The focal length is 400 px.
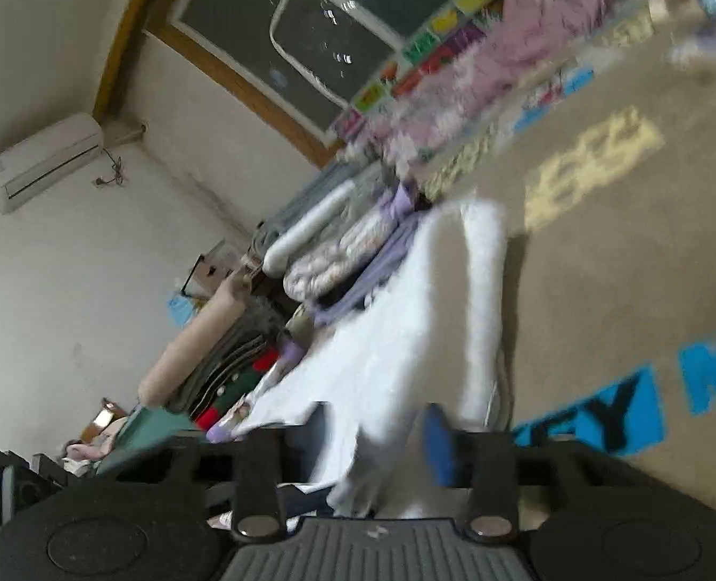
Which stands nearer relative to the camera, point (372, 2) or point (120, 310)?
point (372, 2)

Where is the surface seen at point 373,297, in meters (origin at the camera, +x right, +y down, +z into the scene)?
(0.021, 0.009, 0.548)

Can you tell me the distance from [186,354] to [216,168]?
2015 mm

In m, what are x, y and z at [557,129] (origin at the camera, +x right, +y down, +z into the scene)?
(0.241, -0.202, 0.416)

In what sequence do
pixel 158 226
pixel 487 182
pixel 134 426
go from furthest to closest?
pixel 158 226 → pixel 134 426 → pixel 487 182

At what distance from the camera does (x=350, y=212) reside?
0.567m

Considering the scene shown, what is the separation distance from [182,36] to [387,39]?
1244mm

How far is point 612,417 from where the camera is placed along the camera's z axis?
12.0 cm

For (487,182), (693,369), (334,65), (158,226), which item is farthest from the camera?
(158,226)

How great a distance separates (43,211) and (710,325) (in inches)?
99.15

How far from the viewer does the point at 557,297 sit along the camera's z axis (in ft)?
0.674

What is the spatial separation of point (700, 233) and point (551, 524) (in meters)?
0.167

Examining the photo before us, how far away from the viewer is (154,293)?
1905 millimetres

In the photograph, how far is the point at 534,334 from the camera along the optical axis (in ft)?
0.654

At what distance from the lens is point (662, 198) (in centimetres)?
17.3

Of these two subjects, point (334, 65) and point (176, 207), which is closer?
point (334, 65)

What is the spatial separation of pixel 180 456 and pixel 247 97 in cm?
221.6

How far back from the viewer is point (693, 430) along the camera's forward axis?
8.6cm

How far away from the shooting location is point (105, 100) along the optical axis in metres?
2.050

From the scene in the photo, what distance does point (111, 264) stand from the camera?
71.68 inches

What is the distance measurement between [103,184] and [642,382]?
8.540 ft

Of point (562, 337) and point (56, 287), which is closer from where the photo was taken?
point (562, 337)

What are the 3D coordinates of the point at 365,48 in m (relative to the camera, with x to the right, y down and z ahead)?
(0.022, -1.117, 1.578)
